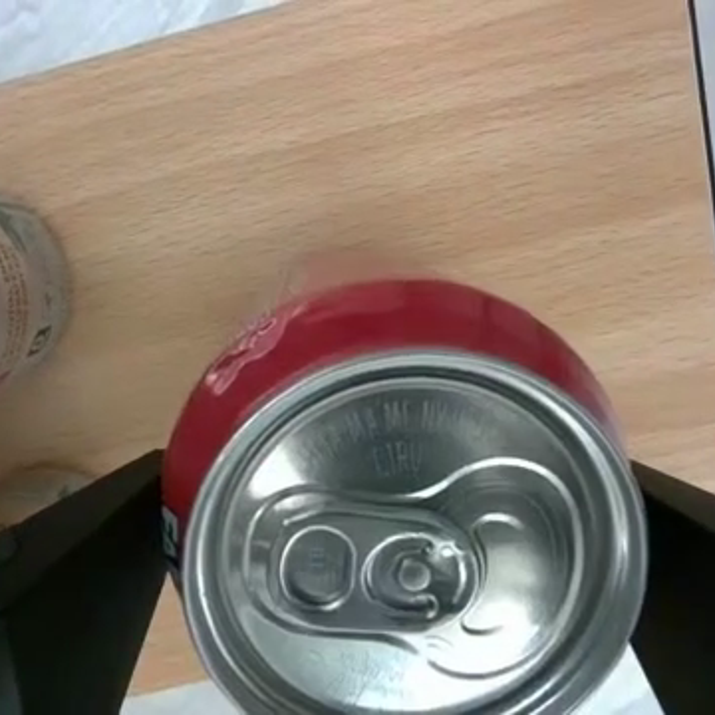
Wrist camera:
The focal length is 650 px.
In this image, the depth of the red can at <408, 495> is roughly 7.9 centimeters.
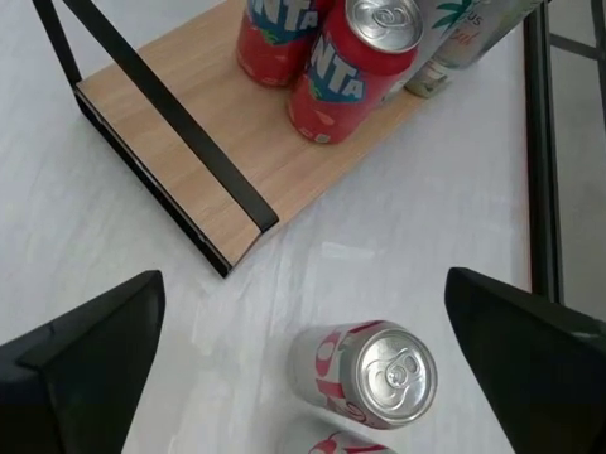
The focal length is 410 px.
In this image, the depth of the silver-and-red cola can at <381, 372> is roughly 24.6 centimeters.
